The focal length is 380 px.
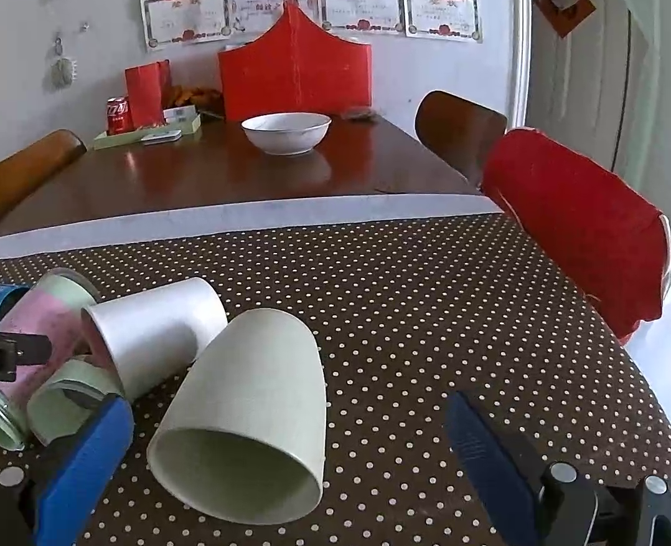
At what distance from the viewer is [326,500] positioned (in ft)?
0.614

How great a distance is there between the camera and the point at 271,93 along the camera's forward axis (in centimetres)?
96.8

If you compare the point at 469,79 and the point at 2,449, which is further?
the point at 469,79

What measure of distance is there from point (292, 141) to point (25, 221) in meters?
0.508

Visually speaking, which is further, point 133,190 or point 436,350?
point 133,190

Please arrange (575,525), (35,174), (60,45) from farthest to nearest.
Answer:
(60,45) → (35,174) → (575,525)

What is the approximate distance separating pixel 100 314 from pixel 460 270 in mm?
324

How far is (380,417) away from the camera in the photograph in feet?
0.772

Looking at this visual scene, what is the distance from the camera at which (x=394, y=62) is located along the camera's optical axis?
115.7 cm

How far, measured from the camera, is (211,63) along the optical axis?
107.0 cm

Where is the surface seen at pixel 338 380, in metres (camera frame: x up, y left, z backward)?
(-0.074, -0.003, -0.260)

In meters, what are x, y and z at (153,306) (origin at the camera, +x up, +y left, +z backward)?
(-0.021, 0.116, -0.227)

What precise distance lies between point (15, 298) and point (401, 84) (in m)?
1.274

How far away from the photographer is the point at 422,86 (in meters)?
1.215

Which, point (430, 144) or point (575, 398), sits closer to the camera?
point (575, 398)

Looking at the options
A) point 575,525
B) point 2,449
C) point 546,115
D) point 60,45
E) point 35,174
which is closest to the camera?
point 575,525

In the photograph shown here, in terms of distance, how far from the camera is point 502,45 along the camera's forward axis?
3.767 ft

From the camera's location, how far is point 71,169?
0.745m

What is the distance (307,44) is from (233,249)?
0.779m

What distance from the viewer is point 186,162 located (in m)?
0.689

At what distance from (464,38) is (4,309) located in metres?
1.453

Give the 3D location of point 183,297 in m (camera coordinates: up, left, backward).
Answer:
(-0.016, 0.103, -0.245)

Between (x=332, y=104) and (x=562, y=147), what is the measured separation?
2.166 feet
